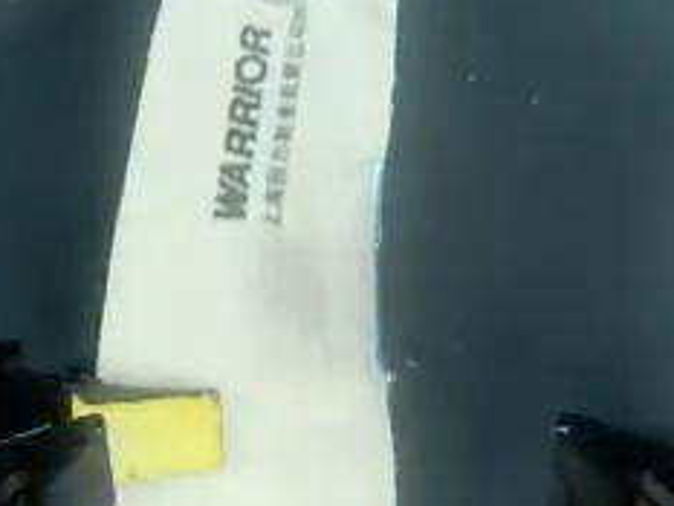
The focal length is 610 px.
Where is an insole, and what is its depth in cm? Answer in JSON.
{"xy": [267, 229], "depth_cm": 15.4}
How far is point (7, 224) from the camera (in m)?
0.372
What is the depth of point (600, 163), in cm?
32.6
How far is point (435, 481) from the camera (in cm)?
35.8
